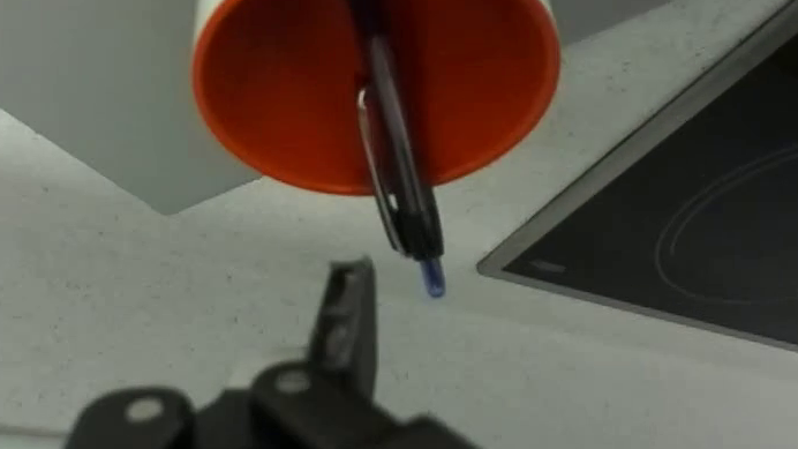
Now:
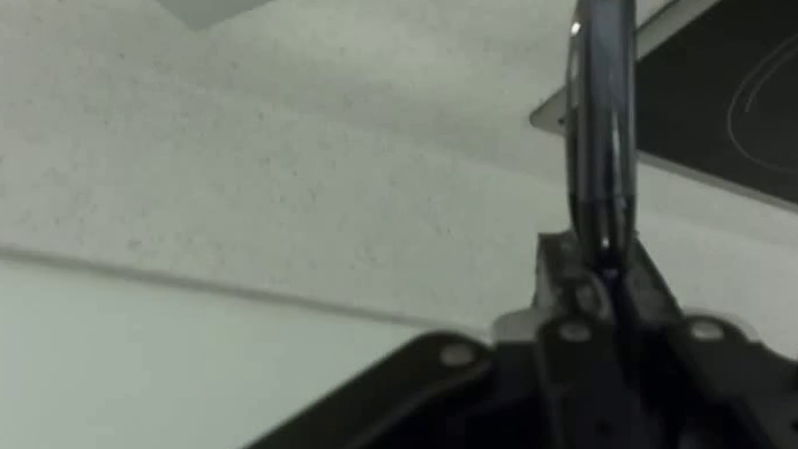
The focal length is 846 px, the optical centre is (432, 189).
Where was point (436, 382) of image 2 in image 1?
on the gripper
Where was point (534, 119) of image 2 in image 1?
[480, 268]
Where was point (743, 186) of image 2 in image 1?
[683, 316]
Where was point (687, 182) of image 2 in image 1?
[632, 315]
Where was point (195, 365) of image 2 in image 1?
out of view
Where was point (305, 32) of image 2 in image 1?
[266, 207]
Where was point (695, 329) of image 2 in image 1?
on the gripper
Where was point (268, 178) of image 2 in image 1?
[236, 337]
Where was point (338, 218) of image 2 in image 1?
hidden
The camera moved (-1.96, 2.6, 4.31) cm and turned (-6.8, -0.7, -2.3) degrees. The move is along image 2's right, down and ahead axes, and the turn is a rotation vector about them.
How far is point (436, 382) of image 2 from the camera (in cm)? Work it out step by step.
In image 1: it moves with the camera, so can't triangulate
Estimated depth ≈ 11.4 cm
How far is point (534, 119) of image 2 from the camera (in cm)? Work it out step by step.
In image 1: (480, 268)
Lens distortion: small
With the camera's turn undone = (480, 268) rotated by (6.8, 0.7, 2.3) degrees = (489, 169)
Disparity in y = 169 − 119 = 50 px
Pixels from centre = 169 − 189 = -20 px
Depth = (focal length × move down − pixels from centre × move ahead) / disparity = (846 × 2.6 − (-20) × 4.31) / 50 = (2199.6 − (-86.2)) / 50 = 2285.8 / 50 = 45.7 cm
